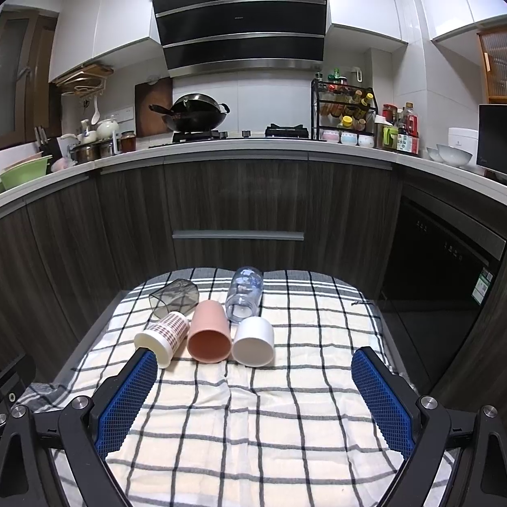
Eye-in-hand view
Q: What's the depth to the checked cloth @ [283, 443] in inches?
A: The checked cloth @ [283, 443] appears at a camera distance of 11.1 inches.
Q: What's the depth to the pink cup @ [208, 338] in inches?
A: The pink cup @ [208, 338] appears at a camera distance of 16.5 inches.
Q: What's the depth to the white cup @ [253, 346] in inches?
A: The white cup @ [253, 346] appears at a camera distance of 15.0 inches.
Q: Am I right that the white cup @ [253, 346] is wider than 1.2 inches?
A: yes
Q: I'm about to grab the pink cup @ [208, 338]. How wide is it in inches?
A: A grasp on the pink cup @ [208, 338] requires a jaw opening of about 2.5 inches.
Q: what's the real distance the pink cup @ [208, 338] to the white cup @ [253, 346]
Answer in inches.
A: Going straight from the pink cup @ [208, 338] to the white cup @ [253, 346] covers 3.4 inches.
